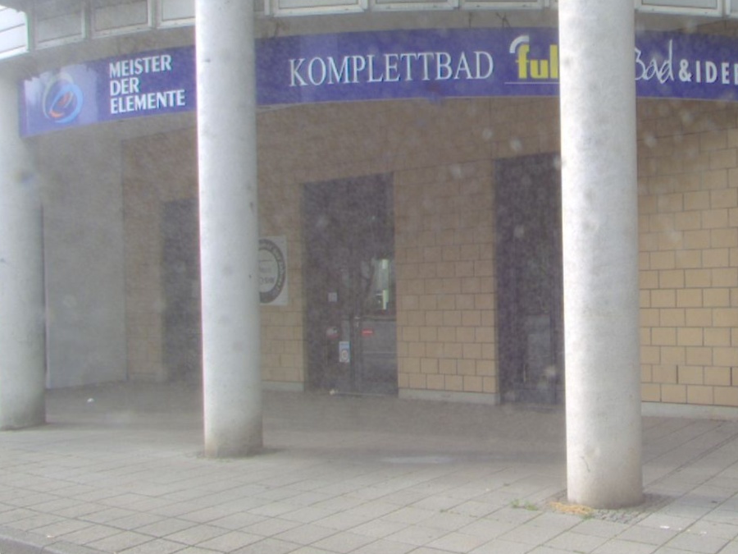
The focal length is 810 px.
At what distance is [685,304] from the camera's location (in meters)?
8.25

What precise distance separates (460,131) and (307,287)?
3.47 meters

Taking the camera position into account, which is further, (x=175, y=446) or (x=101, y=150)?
(x=101, y=150)

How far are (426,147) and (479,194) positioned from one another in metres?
1.07

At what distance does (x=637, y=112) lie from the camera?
5006mm

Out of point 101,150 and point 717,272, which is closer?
point 717,272

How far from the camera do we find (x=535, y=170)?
10712 millimetres

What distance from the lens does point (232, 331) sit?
7.46 metres

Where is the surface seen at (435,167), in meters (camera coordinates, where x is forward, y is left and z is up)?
(10.56, -0.90, 1.38)

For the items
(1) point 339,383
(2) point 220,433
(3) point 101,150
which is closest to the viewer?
(2) point 220,433

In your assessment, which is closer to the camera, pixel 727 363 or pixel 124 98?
pixel 727 363

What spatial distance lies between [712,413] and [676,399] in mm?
418

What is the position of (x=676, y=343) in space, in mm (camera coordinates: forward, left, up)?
(8310, -3321, -695)

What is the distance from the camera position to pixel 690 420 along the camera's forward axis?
811 cm

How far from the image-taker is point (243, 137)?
7543 mm

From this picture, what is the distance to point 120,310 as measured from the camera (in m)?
15.2

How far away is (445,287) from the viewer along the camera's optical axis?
1047cm

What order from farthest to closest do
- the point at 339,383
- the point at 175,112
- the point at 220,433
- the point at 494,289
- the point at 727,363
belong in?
the point at 339,383 → the point at 494,289 → the point at 175,112 → the point at 727,363 → the point at 220,433

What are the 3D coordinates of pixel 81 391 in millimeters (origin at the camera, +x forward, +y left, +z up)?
(13272, 4255, -1693)

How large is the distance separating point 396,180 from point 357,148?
871mm

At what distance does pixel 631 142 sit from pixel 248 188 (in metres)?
3.75

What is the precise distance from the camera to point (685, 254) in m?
8.24

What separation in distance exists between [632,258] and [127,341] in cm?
1187
